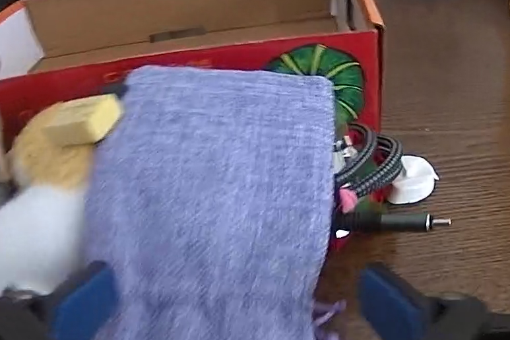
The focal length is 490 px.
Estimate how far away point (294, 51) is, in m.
0.239
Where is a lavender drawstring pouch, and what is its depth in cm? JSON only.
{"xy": [210, 189], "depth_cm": 17.9}
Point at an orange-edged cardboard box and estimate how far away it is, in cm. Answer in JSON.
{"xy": [291, 12], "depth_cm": 44.8}
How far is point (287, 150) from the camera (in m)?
0.191
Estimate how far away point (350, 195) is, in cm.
18.6
